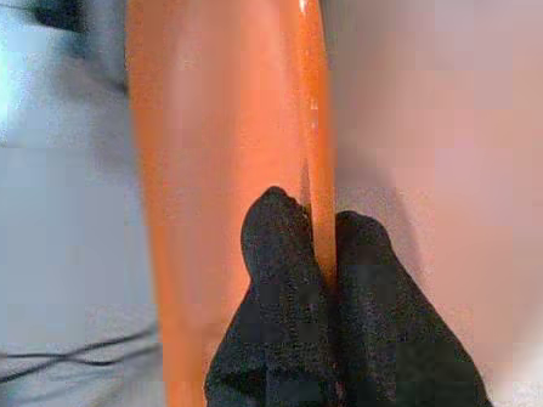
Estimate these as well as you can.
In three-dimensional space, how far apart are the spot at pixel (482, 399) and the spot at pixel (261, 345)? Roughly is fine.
3 centimetres
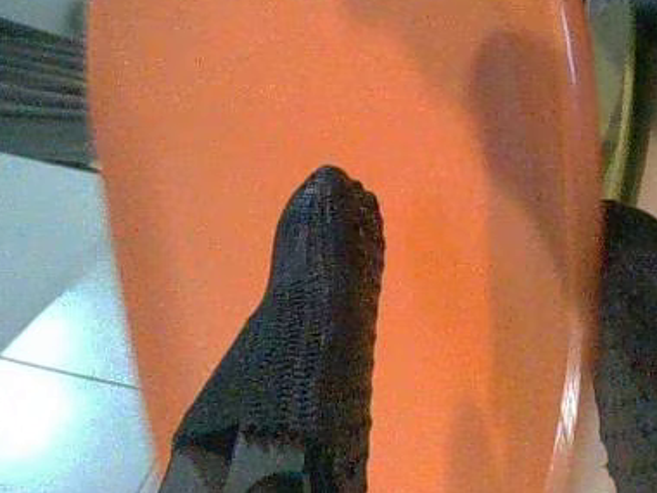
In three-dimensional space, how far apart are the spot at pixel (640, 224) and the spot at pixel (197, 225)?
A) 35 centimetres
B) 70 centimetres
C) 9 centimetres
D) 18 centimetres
D) 18 centimetres
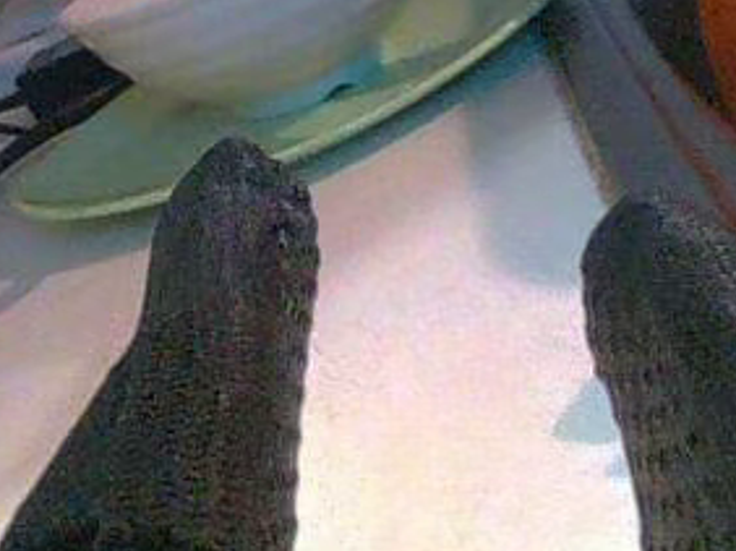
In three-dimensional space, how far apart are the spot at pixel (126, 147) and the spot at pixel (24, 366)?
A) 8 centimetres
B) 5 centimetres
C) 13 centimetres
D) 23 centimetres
C) 13 centimetres
